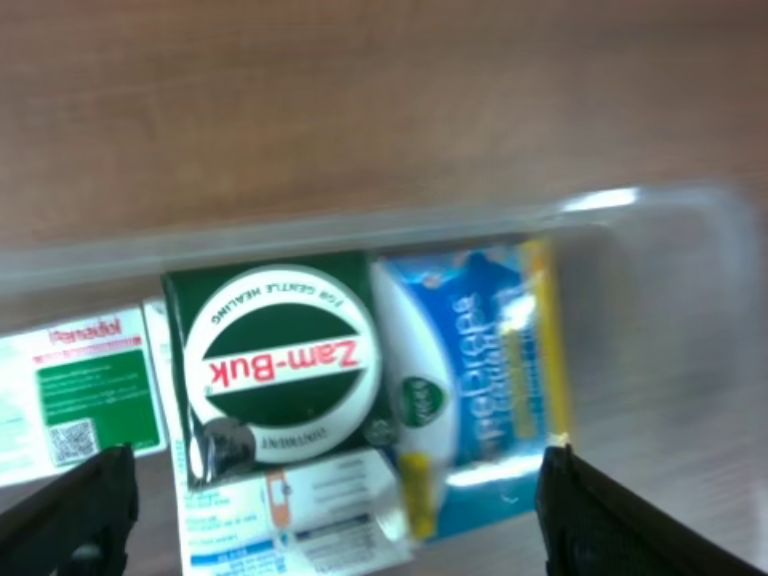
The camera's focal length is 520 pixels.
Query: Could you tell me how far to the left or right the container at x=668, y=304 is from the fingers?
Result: 17.4 cm right.
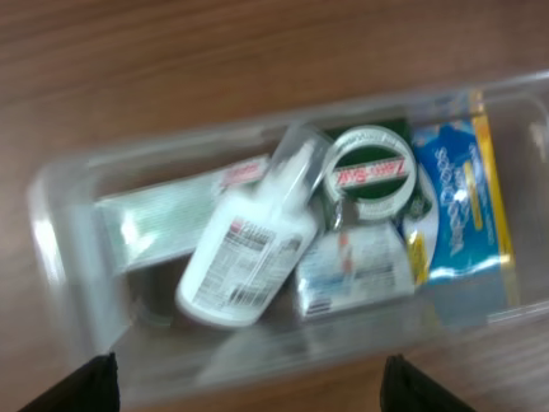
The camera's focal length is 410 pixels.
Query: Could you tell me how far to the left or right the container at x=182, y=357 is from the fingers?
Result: 5.3 cm left.
